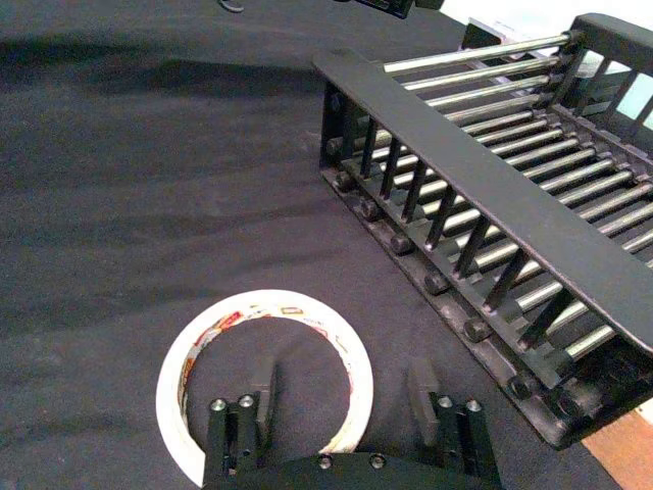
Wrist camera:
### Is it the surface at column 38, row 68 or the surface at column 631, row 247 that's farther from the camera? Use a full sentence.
Between the surface at column 38, row 68 and the surface at column 631, row 247, the greater distance from the camera belongs to the surface at column 38, row 68.

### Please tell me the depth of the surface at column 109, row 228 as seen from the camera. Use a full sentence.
Relative to the camera, the surface at column 109, row 228 sits at a depth of 24.1 centimeters.

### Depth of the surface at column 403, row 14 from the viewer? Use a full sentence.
Relative to the camera, the surface at column 403, row 14 sits at a depth of 25.6 centimeters.

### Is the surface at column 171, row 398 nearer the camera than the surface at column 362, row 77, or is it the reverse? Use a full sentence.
Comparing how far the surface at column 171, row 398 and the surface at column 362, row 77 are from the camera, the nearer is the surface at column 171, row 398.

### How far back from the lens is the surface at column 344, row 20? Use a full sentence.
Along the camera's viewing axis, the surface at column 344, row 20 is 53.4 centimeters out.

